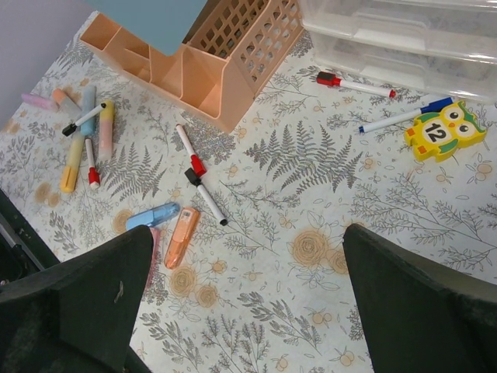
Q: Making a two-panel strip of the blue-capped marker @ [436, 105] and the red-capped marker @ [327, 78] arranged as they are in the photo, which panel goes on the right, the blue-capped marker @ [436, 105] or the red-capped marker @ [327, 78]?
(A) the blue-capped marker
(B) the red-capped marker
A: (A)
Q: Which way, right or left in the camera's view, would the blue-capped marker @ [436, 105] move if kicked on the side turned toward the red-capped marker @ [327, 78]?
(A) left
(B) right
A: (B)
